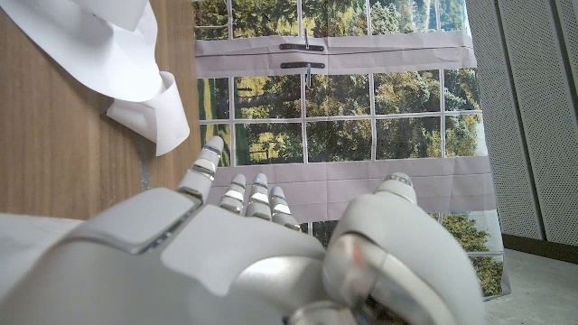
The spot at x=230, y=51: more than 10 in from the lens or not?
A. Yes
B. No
A
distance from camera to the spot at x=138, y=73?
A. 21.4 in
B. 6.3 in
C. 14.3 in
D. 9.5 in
D
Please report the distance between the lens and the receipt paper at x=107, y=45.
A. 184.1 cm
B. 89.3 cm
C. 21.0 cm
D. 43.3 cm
C
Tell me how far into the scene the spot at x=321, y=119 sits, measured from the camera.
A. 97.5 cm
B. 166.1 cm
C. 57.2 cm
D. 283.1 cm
C
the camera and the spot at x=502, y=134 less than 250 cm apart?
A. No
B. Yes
B
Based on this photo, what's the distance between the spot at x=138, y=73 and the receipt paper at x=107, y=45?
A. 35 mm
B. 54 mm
A
